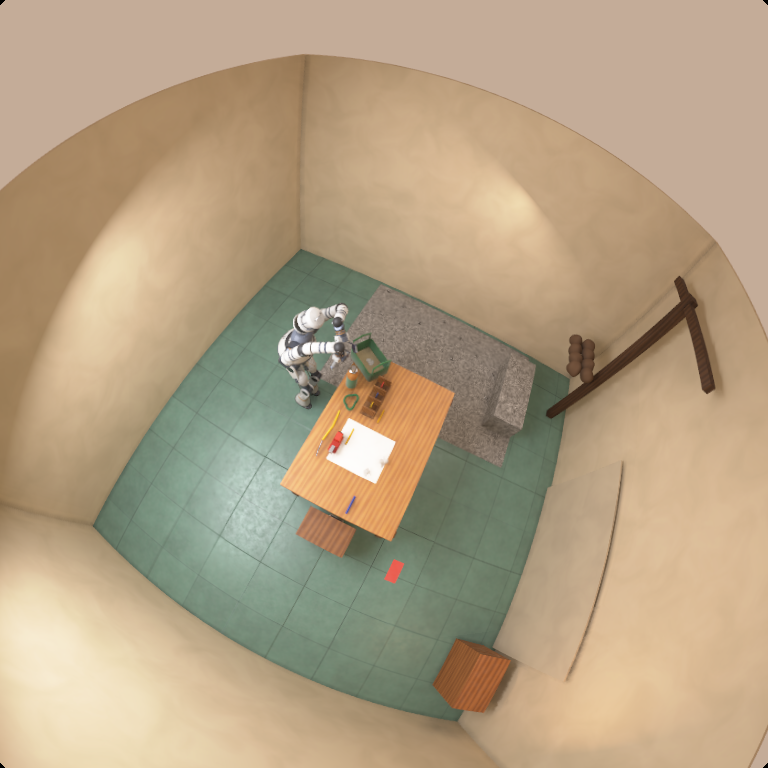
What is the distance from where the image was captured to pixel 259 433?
301.6cm

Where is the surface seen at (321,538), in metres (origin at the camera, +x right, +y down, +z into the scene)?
(-0.479, 1.184, 2.269)

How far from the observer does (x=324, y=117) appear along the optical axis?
2.488 meters

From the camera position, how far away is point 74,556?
4.769 ft

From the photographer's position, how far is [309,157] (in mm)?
2966

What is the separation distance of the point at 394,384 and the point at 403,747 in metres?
2.977

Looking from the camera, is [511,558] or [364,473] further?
[511,558]

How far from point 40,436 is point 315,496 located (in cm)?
222.9

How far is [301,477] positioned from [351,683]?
206.6 centimetres

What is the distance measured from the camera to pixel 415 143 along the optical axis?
2450mm

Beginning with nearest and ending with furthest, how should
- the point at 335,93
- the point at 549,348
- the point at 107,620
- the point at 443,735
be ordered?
the point at 107,620, the point at 443,735, the point at 335,93, the point at 549,348

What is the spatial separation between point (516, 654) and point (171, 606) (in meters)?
3.062

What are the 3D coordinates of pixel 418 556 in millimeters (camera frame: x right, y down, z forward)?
(321, 1604, 2723)

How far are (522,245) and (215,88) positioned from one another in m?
3.103

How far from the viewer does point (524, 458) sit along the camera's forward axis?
3.347 meters

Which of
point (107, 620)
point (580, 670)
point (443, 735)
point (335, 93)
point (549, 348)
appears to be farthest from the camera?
point (549, 348)

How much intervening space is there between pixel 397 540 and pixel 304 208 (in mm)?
3937

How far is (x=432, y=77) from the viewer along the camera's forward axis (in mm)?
1837

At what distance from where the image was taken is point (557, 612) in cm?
191.6

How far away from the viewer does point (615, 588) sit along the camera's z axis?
156.5cm

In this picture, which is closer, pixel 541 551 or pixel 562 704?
pixel 562 704

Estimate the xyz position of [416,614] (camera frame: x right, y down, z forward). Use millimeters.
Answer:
(298, 2114, 2456)

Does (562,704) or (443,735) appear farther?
(443,735)
